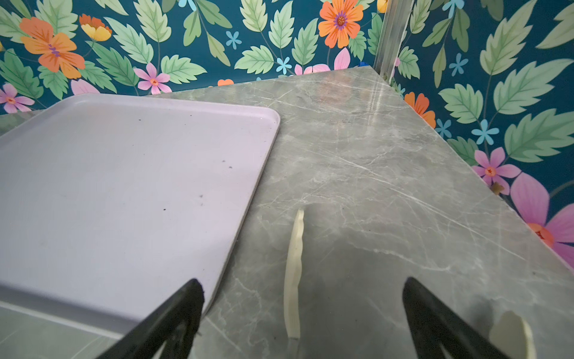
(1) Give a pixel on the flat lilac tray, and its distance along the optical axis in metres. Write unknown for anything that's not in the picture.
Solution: column 124, row 186, 0.229 metres
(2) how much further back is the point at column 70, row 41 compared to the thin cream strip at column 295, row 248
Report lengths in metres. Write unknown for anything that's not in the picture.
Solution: 0.143
